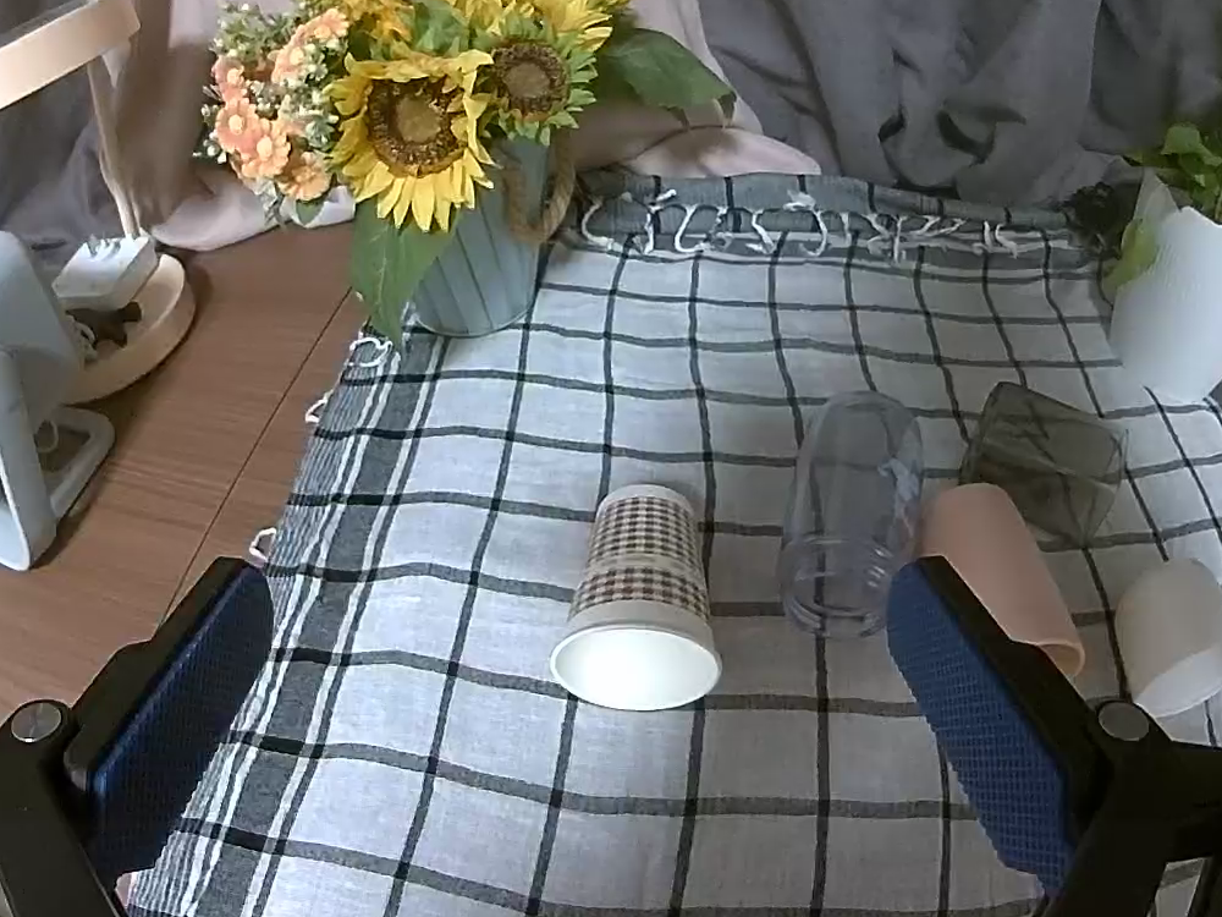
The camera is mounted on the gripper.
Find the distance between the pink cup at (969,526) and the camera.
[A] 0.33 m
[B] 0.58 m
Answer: [A] 0.33 m
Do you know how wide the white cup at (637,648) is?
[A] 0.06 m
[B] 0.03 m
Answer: [A] 0.06 m
